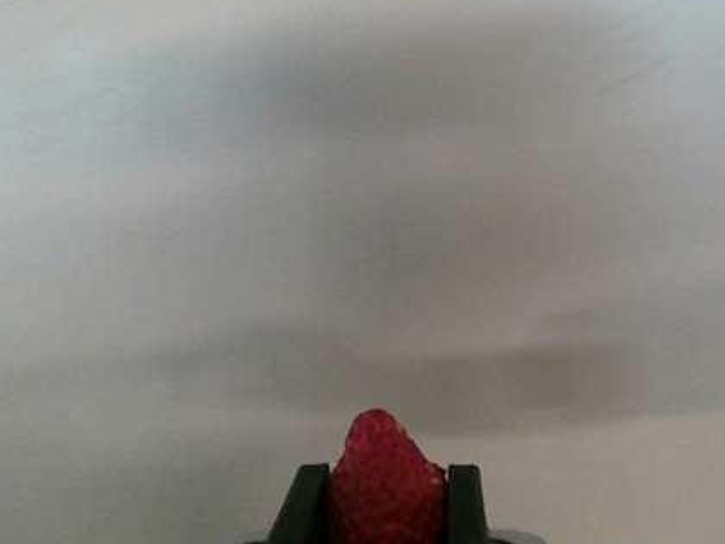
What distance is the strawberry at column 387, row 498 from the camera at?

145mm

Is the spot at column 18, row 234 out past 540mm from the camera?

nope

What distance is there between the strawberry at column 387, row 498 and the spot at column 168, row 104?

140mm

please estimate depth for the spot at column 168, row 104

216mm

The spot at column 283, row 413 vs the spot at column 556, row 197, which is nearer the lens?

the spot at column 556, row 197

camera to the spot at column 66, row 309 distance pls

256mm

How far away does the spot at column 560, row 534 sit from the point where this was shot?

230mm

